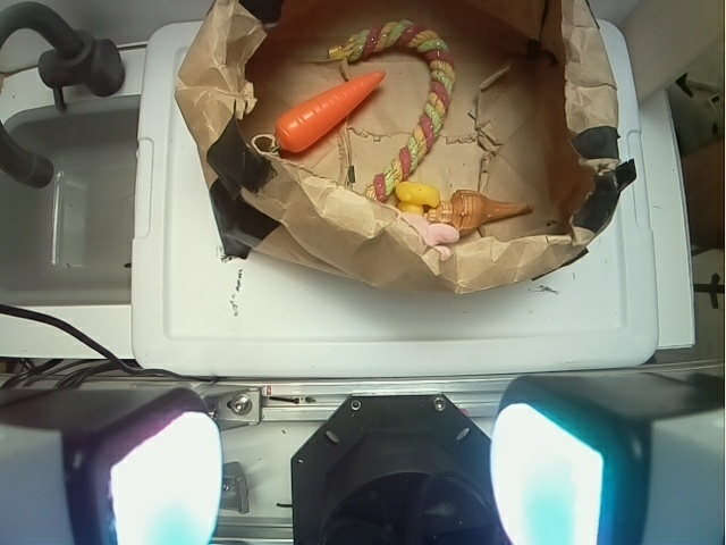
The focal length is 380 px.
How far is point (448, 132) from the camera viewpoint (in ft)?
0.979

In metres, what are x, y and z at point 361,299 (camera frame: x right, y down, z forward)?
(0.013, 0.017, 0.293)

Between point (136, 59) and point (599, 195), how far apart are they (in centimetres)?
37.2

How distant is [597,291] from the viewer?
29.2 centimetres

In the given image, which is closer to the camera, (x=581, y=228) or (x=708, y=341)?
(x=581, y=228)

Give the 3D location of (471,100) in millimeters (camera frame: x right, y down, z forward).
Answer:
(103, -145, 299)

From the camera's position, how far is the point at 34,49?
0.305m

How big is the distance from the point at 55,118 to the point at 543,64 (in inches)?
16.59

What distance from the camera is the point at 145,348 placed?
0.961 feet

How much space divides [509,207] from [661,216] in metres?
0.141

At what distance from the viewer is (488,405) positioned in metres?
0.286

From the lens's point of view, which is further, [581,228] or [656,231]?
[656,231]

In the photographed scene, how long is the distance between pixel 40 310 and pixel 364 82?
328 millimetres

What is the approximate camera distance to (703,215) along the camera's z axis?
0.295 meters

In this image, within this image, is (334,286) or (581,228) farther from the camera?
(334,286)

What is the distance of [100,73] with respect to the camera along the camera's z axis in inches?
11.63

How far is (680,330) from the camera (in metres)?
0.289

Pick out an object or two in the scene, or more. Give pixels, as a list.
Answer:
- black faceted housing (380,478)
